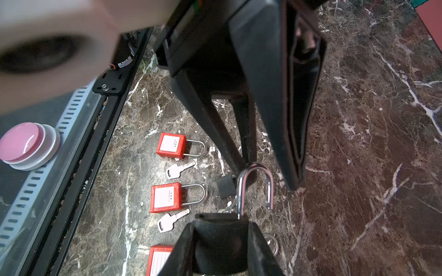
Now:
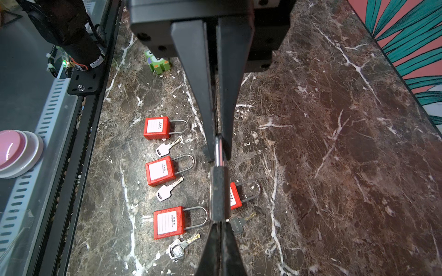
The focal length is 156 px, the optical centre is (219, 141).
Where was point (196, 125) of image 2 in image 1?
[214, 149]
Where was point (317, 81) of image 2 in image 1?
[370, 120]
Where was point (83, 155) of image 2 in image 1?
[94, 159]
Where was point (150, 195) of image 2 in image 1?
[151, 222]
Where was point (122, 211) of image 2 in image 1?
[119, 233]
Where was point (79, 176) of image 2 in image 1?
[86, 182]
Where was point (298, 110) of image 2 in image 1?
[340, 154]
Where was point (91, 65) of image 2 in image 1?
[119, 64]
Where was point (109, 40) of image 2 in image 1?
[141, 40]
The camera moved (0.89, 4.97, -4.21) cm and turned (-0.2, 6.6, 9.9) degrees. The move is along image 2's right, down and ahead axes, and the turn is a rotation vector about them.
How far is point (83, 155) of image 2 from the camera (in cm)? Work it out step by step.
In image 1: (94, 159)
Lens distortion: small
With the camera's turn undone = (94, 159) rotated by (0.2, -6.6, -9.9) degrees = (67, 185)
Parallax in y = 185 − 155 = 30 px
Pixels from centre = 185 − 141 = 44 px
Depth = (focal length × move down − pixels from centre × move ahead) / parallax = (156 × 4.97 − 44 × (-4.21)) / 30 = (775.32 − (-185.24)) / 30 = 960.56 / 30 = 32.0 cm
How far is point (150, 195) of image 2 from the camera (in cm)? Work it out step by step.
In image 1: (151, 222)
Lens distortion: small, but non-square pixels can throw off triangulation
Depth ≈ 28.1 cm
